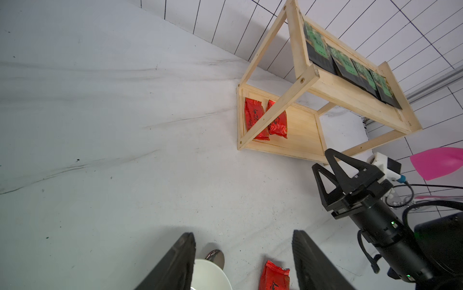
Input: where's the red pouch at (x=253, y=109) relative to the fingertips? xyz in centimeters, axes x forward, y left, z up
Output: (29.3, -3.5, 13.1)
